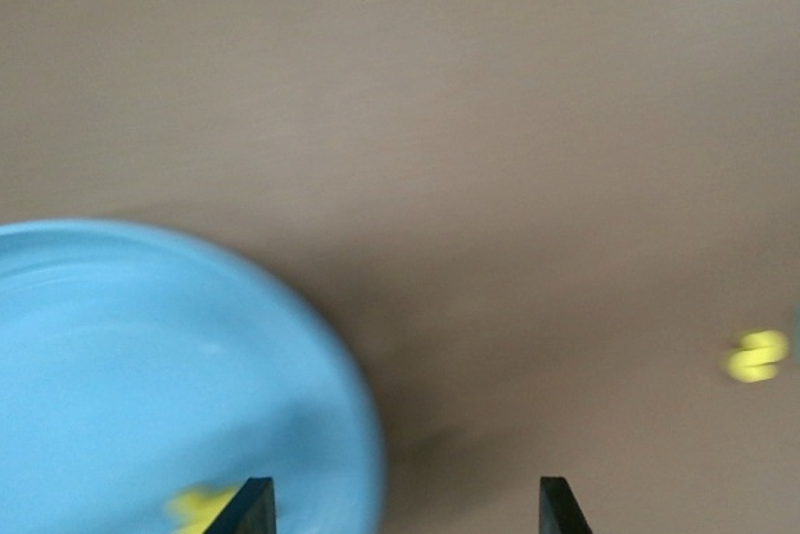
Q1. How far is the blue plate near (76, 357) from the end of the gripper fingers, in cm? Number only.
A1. 13.5

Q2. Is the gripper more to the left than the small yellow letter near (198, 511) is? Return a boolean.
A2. false

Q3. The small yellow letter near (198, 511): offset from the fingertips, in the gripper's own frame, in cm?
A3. 8.7 to the left; 2.9 down; 4.7 forward

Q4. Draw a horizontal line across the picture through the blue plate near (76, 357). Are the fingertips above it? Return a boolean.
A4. false

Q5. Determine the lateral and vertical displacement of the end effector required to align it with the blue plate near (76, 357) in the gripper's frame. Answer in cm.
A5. 12.5 to the left; 3.5 up

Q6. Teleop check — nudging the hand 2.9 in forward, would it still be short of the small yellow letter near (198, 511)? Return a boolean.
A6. false

